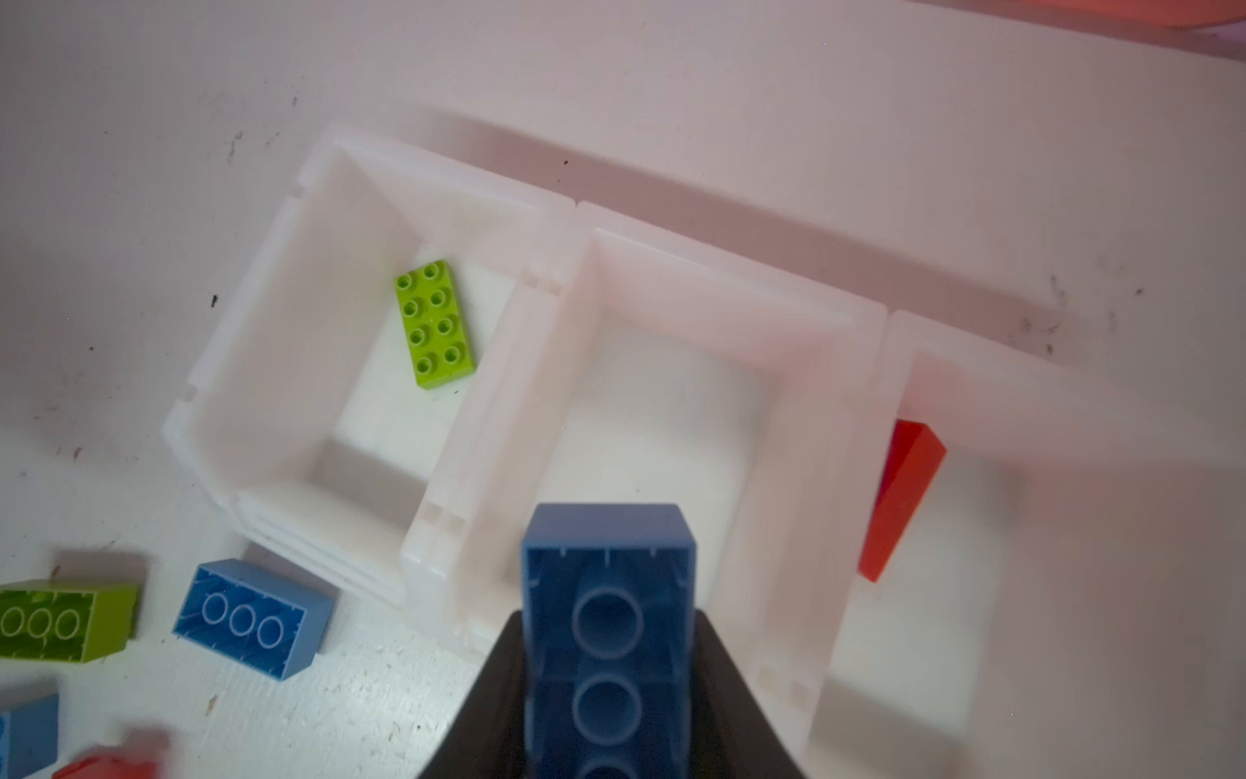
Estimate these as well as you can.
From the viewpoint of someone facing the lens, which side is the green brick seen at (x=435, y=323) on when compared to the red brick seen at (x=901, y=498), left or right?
Right
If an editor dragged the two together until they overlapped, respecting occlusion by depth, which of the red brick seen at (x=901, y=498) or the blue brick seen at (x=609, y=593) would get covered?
The red brick
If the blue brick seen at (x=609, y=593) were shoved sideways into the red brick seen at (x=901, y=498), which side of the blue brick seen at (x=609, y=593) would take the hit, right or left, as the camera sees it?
Right
